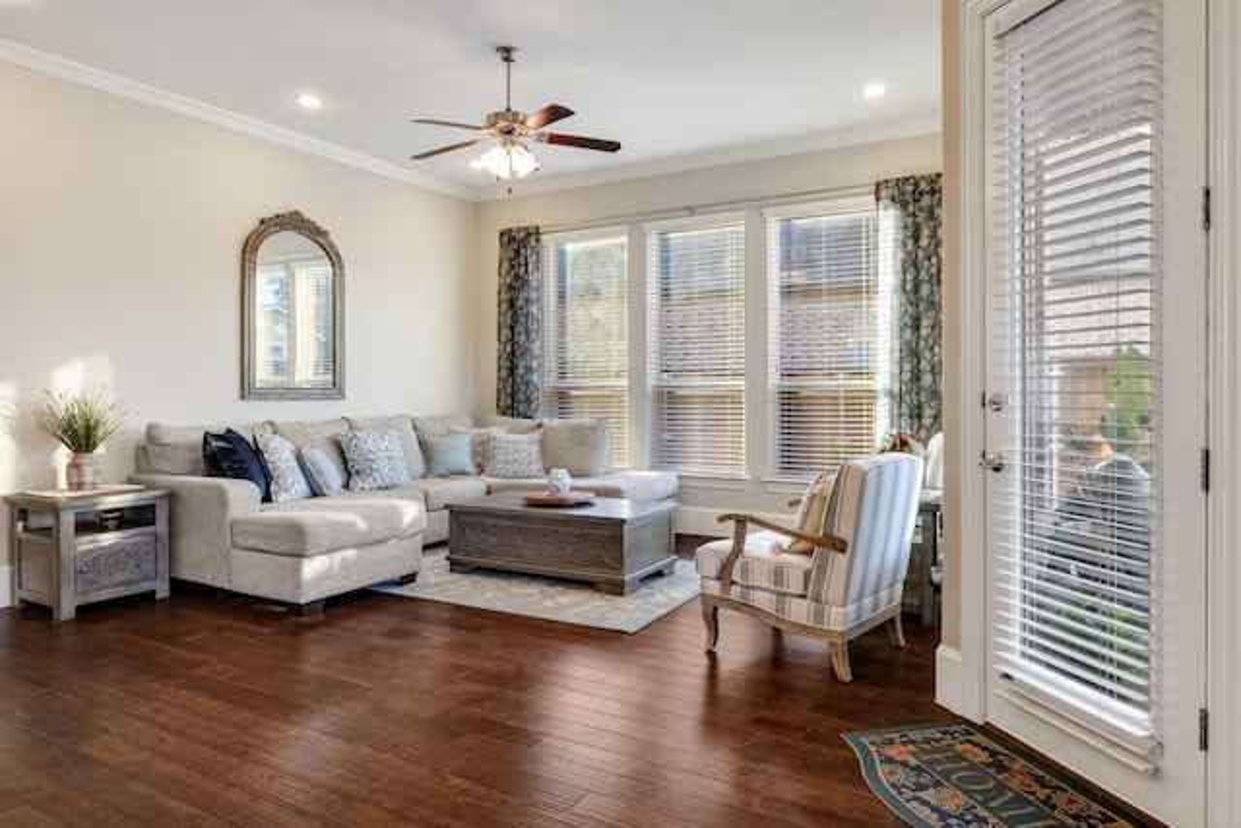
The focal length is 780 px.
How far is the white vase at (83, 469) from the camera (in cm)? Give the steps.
Edges: (83, 453), (83, 490)
Physical span ≈ 20.5 cm
Span in pixels = 490 - 453 = 37 px
Distance from the camera = focal length · physical span / span in pixels = 780 · 20.5 / 37 = 432.2 cm
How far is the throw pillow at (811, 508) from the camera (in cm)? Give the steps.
Edges: (830, 472), (800, 554)
Physical span ≈ 37.5 cm
Span in pixels = √((830 - 800)² + (554 - 472)²) = 87 px
Distance from the camera = focal length · physical span / span in pixels = 780 · 37.5 / 87 = 336.2 cm
